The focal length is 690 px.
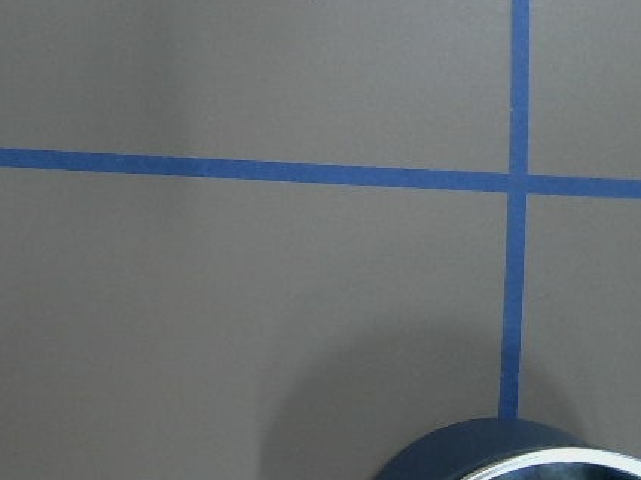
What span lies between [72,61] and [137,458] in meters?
0.213

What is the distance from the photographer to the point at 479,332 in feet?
1.221

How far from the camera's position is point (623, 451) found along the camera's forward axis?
376 mm

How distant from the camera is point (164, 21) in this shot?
1.199ft

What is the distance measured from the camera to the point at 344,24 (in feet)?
1.221

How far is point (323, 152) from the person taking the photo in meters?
0.369

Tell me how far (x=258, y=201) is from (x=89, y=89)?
107 millimetres

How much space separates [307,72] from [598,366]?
0.726 ft

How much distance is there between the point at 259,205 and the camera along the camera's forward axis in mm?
366

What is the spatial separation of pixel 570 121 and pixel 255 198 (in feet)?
0.570

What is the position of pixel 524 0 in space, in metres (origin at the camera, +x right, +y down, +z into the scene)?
(0.109, -0.128, 0.380)

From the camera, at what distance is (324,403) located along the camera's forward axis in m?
0.365

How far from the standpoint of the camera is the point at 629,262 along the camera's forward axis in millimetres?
379

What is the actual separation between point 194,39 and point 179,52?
1.1cm

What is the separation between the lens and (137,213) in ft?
1.186

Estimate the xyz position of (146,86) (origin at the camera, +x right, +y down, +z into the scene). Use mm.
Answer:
(-92, -81, 364)

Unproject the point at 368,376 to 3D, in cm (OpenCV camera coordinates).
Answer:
(2.5, 7.3, 36.7)

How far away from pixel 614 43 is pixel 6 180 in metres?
0.332
